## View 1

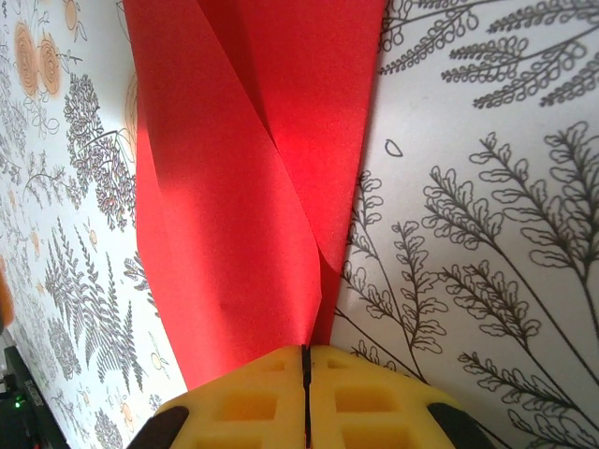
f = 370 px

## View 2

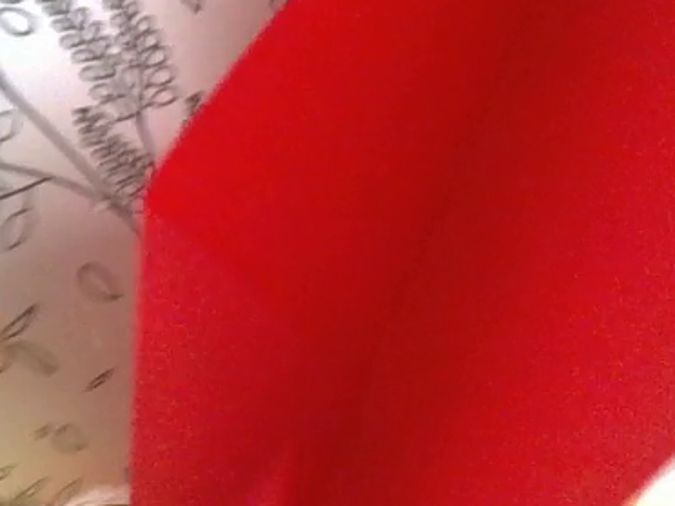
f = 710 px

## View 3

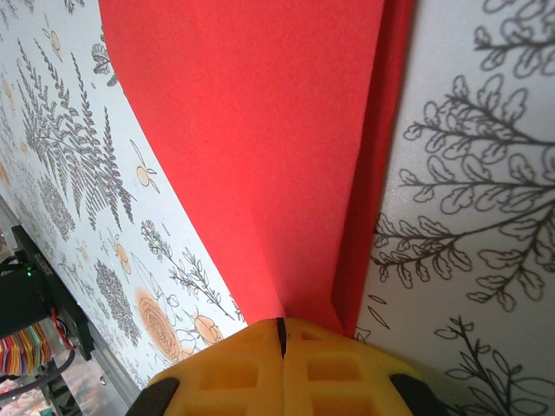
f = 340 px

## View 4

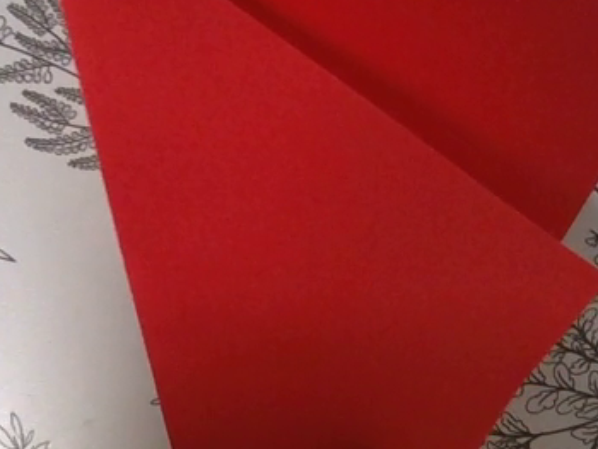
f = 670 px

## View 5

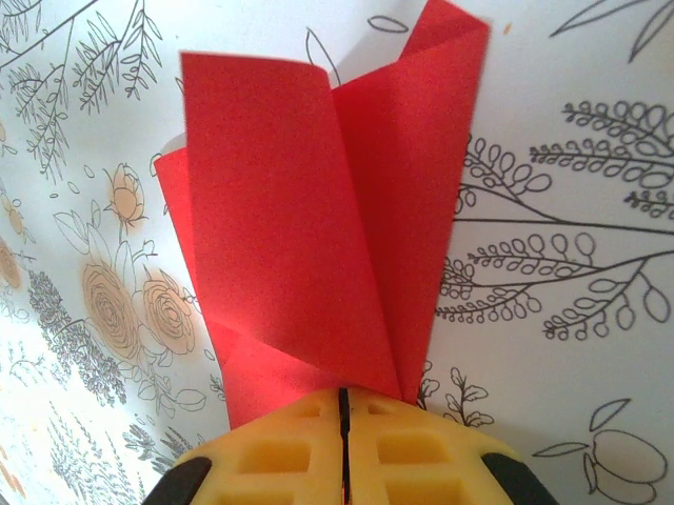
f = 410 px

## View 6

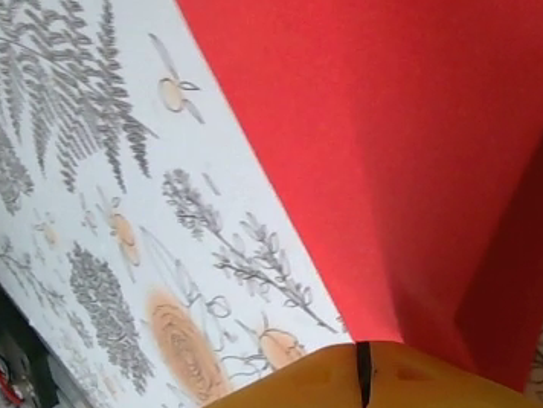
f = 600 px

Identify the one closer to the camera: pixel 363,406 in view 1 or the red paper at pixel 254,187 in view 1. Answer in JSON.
{"answer": "pixel 363,406 in view 1"}

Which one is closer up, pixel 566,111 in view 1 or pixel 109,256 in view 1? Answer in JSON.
{"answer": "pixel 566,111 in view 1"}

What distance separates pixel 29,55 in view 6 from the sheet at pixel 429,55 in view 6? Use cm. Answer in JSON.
{"answer_cm": 15.5}

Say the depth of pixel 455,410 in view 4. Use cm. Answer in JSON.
{"answer_cm": 10.8}

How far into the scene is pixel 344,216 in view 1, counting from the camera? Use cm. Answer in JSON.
{"answer_cm": 7.8}

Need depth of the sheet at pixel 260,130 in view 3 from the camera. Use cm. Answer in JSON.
{"answer_cm": 7.4}

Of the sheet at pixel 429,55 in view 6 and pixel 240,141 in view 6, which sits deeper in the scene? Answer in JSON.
{"answer": "pixel 240,141 in view 6"}

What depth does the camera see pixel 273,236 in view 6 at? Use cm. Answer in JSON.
{"answer_cm": 12.6}

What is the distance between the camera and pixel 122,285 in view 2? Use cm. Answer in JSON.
{"answer_cm": 8.7}

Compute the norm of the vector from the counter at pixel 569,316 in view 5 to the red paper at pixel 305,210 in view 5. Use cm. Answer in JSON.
{"answer_cm": 4.5}

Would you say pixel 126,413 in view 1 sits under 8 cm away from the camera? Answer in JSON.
{"answer": false}

